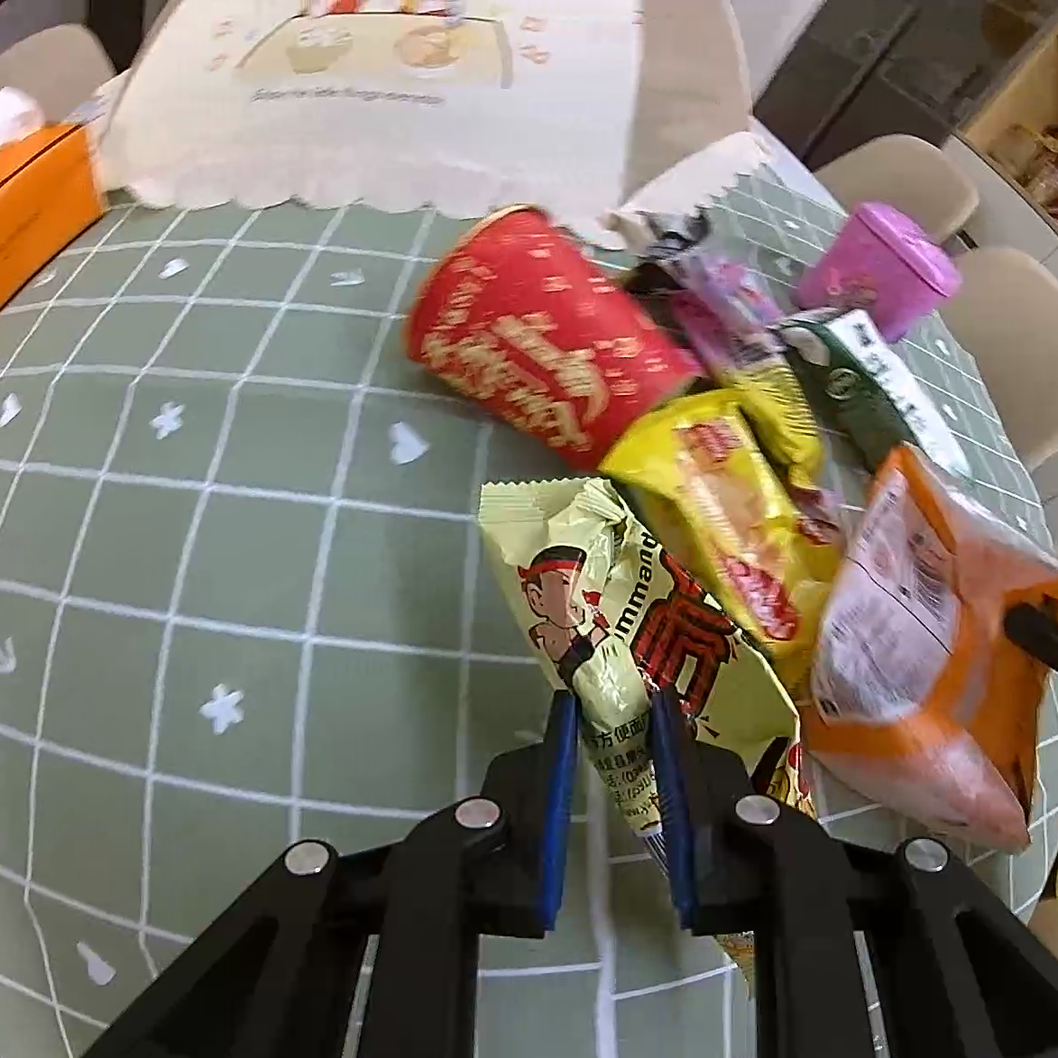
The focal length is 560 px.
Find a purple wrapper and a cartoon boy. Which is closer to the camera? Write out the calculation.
Purple wrapper: pixel (724, 308), depth ≈ 22.4 cm
Cartoon boy: pixel (556, 597), depth ≈ 12.4 cm
Compare the depths: 12.4 < 22.4
Closer to the camera: cartoon boy
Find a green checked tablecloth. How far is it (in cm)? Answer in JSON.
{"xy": [210, 542], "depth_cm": 14.8}
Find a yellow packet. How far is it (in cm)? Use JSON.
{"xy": [733, 533], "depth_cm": 18.7}
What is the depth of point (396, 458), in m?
0.184
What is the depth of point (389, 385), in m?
0.194
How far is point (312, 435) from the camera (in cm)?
17.5
